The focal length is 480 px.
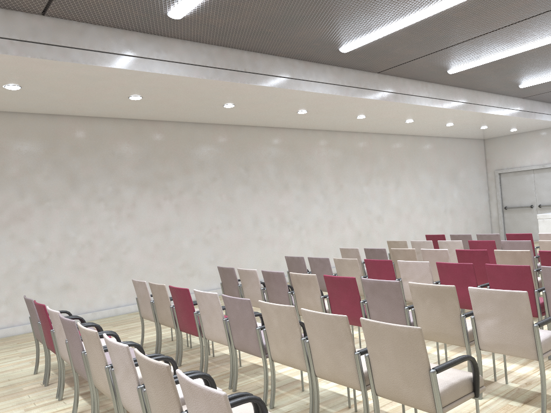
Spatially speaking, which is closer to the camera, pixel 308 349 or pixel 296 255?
pixel 308 349

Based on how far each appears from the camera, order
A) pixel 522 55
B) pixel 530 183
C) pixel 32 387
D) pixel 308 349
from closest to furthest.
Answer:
pixel 308 349 < pixel 32 387 < pixel 522 55 < pixel 530 183

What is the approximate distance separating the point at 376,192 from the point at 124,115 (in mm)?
7001

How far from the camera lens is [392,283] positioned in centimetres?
428

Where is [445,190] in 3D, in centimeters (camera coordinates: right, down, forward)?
(525, -50, 1471)

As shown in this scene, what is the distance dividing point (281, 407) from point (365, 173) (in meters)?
9.31

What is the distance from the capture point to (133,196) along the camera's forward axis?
343 inches

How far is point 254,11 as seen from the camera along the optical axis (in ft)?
18.7

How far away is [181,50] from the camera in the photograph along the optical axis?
6.40m

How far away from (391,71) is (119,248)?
5.89 metres

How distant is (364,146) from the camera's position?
41.2ft

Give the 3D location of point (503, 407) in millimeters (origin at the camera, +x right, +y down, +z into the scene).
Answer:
(1691, 1492, 3542)

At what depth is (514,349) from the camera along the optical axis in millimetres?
3505

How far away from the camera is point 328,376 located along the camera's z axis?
330 cm

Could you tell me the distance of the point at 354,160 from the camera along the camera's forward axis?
12.3m

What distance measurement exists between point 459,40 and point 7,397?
24.6 ft

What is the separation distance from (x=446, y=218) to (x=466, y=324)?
1147cm

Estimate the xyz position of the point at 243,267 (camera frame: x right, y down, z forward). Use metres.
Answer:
(-0.68, 1.28, 10.08)

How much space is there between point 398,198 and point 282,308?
409 inches

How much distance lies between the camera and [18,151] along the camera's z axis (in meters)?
7.62

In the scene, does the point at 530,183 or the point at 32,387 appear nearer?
the point at 32,387

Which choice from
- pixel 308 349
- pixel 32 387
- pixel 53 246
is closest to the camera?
pixel 308 349
